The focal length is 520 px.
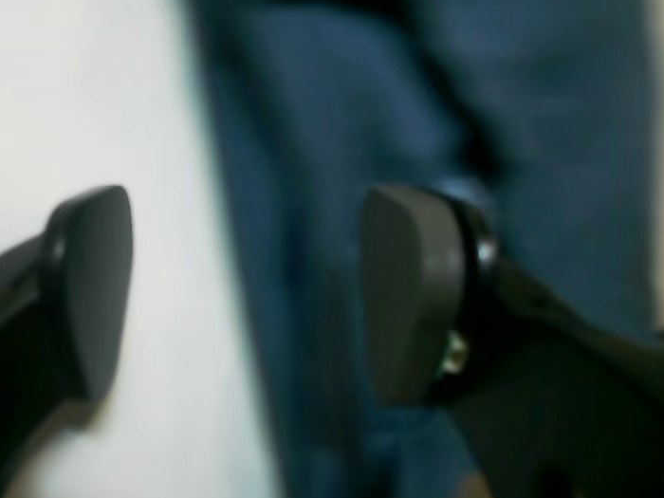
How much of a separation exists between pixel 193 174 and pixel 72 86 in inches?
1.35

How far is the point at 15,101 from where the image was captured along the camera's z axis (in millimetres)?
96

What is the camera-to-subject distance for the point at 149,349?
0.382 ft

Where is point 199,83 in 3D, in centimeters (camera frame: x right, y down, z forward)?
(-3.3, -4.1, 12.4)

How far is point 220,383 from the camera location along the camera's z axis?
5.02 inches

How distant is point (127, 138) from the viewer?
4.47 inches

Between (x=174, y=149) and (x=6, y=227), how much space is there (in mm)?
43

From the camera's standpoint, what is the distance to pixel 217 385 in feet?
0.417

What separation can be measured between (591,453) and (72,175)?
10.3 cm

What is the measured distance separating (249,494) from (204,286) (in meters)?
0.056

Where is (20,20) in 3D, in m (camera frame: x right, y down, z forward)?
(-0.064, -0.047, 0.097)

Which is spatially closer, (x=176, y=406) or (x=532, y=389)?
(x=532, y=389)

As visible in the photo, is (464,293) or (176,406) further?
(176,406)

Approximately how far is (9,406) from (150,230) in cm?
5.5

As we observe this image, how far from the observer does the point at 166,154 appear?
0.394 ft

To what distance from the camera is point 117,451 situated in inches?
4.33

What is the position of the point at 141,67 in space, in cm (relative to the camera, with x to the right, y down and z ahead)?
(-4.5, -4.3, 11.6)

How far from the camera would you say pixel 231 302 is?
0.428ft

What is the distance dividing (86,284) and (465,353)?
6.3cm

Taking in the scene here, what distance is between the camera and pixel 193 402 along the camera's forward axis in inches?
4.84
